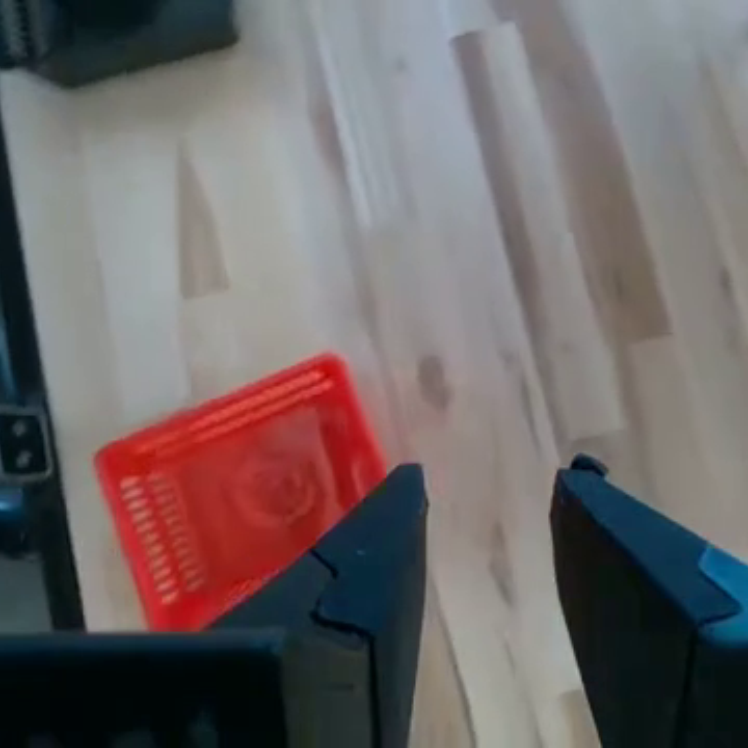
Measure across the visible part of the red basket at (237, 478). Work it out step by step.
True span ≈ 15.5 cm
Edge pixels: (123, 549), (375, 442)
Span in the image = √((375 − 123)² + (549 − 442)²) = 274 px
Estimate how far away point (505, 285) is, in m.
0.43
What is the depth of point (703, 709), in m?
0.06
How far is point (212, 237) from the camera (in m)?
0.44
